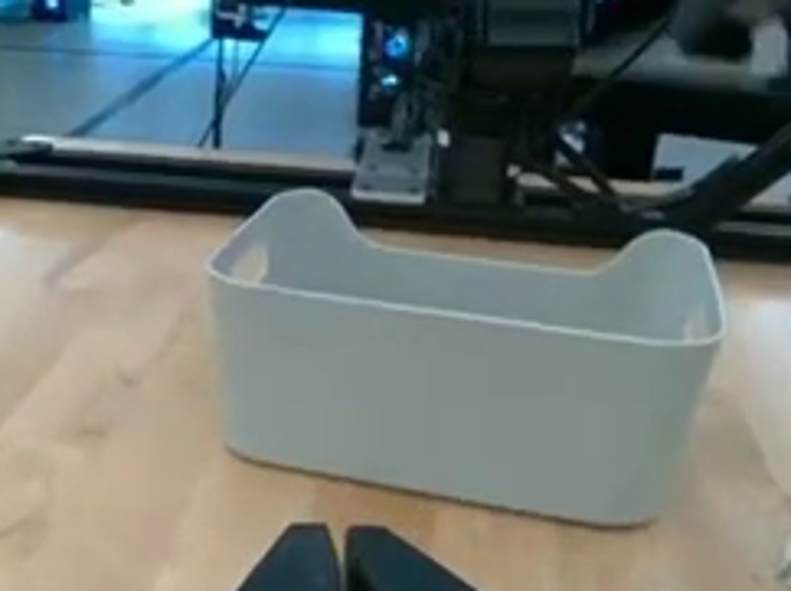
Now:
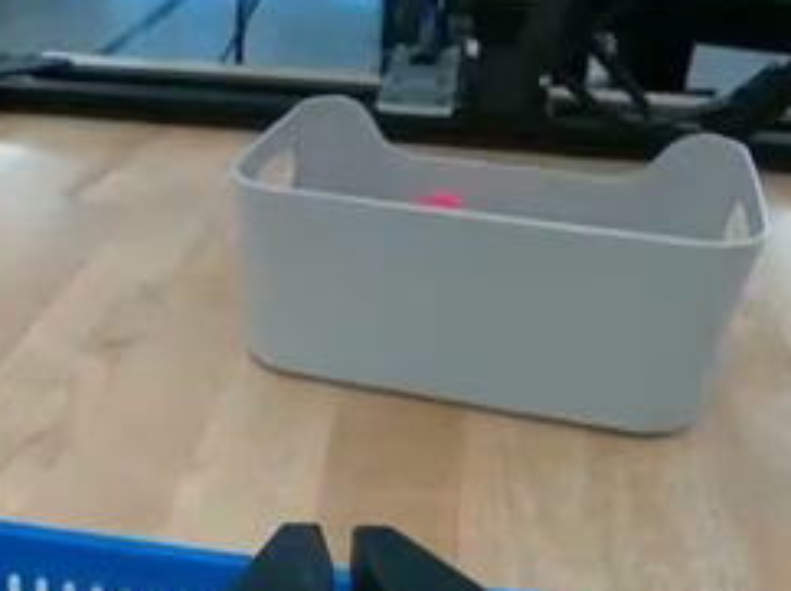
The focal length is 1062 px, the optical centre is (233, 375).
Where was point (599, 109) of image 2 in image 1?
[568, 197]
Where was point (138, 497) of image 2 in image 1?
[114, 590]
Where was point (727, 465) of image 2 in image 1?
[693, 556]
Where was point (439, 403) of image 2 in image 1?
[411, 493]
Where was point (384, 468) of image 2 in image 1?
hidden
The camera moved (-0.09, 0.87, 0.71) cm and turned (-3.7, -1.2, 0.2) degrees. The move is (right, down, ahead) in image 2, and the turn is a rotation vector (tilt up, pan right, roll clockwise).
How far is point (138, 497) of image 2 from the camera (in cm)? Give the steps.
Same point in image 1: (114, 590)
Lens distortion: small
With the camera's turn undone = (114, 590) rotated by (3.7, 1.2, -0.2) degrees = (138, 519)
Shift in y = 519 - 497 = 22 px
Pixels from centre = 519 - 375 = 144 px
Depth = (focal length * move down - pixels from centre * move ahead) / shift = (1062 * 0.87 - 144 * 0.71) / 22 = (923.94 - 102.24) / 22 = 821.7 / 22 = 37.4 cm
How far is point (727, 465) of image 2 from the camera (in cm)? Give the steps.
Same point in image 1: (693, 556)
Lens distortion: small
With the camera's turn undone = (693, 556) rotated by (3.7, 1.2, -0.2) degrees = (716, 486)
Shift in y = 486 - 465 = 21 px
Pixels from centre = 486 - 375 = 111 px
Depth = (focal length * move down - pixels from centre * move ahead) / shift = (1062 * 0.87 - 111 * 0.71) / 21 = (923.94 - 78.81) / 21 = 845.13 / 21 = 40.2 cm
